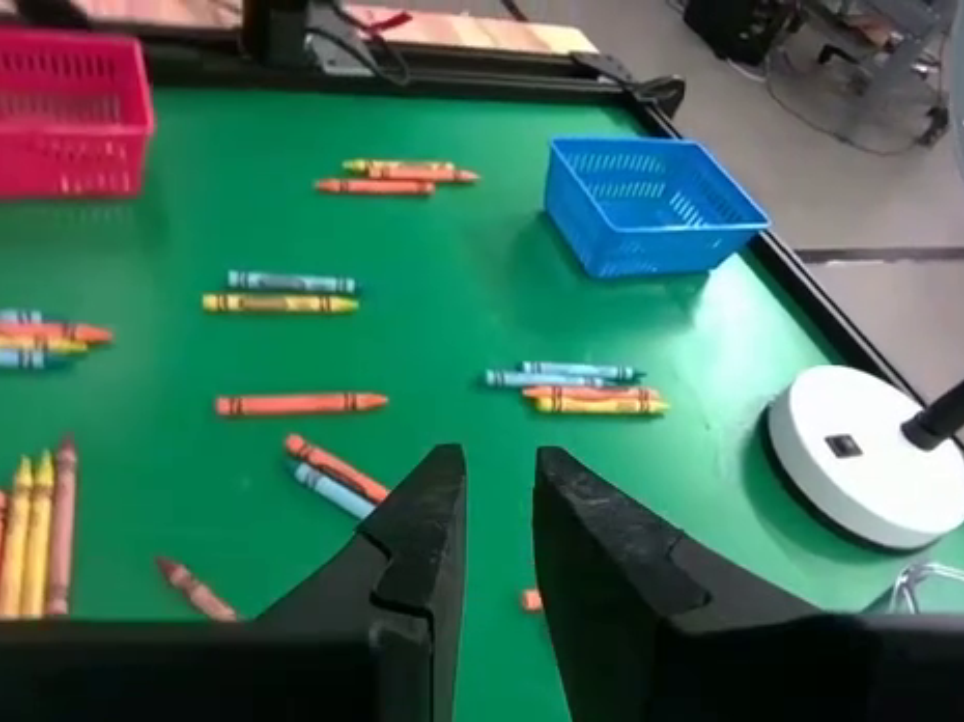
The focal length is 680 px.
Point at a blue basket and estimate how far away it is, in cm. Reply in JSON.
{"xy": [651, 210], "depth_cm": 59.1}
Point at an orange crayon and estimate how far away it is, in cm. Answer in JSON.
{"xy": [349, 401], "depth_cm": 37.6}
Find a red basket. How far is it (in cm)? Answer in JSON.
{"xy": [59, 142], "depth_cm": 39.3}
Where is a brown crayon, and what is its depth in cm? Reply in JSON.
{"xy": [187, 584], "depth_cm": 29.0}
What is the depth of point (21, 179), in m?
0.409
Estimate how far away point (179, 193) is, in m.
0.460
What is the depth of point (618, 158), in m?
0.552
